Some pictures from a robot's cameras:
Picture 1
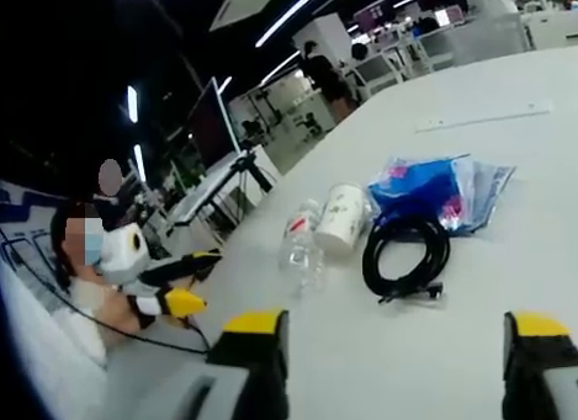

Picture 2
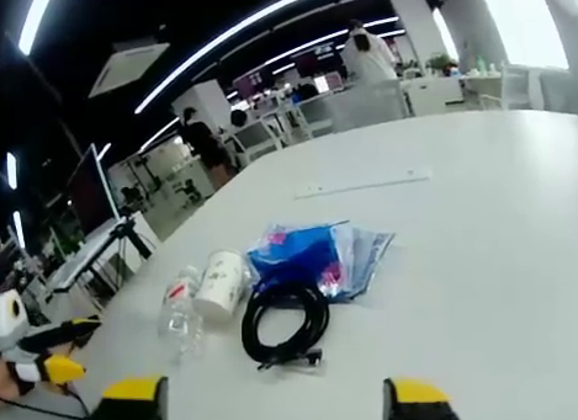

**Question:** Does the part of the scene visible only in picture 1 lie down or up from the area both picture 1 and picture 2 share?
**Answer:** Down

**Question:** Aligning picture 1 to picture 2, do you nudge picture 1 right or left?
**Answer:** Left

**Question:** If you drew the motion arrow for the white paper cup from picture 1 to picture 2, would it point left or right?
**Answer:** Left

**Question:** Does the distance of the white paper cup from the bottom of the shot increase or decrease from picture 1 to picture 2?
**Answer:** Decrease

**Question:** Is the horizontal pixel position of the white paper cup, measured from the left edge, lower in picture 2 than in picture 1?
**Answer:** Yes

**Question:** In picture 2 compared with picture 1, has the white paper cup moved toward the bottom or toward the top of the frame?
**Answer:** Toward the bottom

